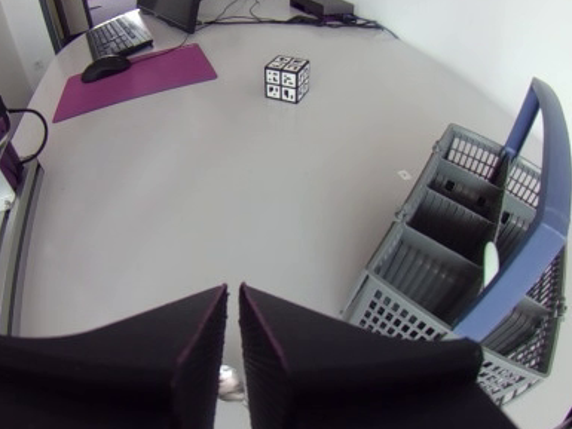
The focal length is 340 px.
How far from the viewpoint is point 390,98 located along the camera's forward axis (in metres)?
0.581

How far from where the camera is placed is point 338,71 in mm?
653

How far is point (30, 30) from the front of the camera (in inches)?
71.00

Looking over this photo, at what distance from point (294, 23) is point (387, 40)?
0.277 metres

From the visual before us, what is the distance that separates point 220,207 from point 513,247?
323mm

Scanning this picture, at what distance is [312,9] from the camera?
927mm

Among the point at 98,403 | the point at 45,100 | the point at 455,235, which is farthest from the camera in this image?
the point at 45,100

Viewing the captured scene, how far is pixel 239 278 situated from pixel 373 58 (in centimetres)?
62.9

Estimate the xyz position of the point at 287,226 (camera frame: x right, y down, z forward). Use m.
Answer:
(0.002, 0.013, 0.377)

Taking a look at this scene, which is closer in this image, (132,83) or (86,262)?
(86,262)

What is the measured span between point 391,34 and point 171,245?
87.1 cm

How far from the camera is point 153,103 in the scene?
565mm

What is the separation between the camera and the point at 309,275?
0.334 metres

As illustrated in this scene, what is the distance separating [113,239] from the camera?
0.354 m

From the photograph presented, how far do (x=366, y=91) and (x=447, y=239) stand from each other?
41.5 cm

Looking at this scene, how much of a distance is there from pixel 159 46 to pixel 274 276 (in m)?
0.735

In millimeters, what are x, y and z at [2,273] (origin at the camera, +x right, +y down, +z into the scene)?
(-302, 69, 266)

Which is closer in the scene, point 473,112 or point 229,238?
point 229,238

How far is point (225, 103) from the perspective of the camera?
557mm

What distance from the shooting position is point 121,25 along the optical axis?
35.04 inches

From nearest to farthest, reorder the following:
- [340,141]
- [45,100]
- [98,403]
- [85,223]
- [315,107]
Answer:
[98,403]
[85,223]
[340,141]
[315,107]
[45,100]

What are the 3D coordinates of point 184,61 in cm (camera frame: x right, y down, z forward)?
(-22.1, -34.8, 68.6)

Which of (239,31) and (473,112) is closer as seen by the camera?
(473,112)
